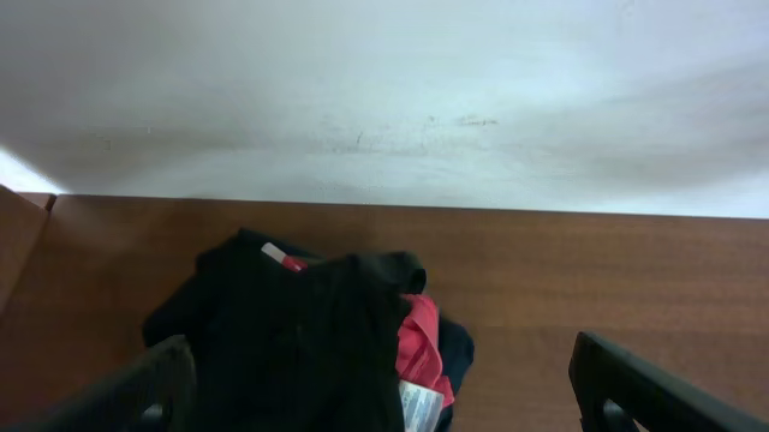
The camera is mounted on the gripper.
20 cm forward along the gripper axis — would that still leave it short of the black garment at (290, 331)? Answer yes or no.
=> no
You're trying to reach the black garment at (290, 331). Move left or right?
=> left
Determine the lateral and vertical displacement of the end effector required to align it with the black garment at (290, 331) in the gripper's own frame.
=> 7.4 cm to the left, then 14.1 cm down
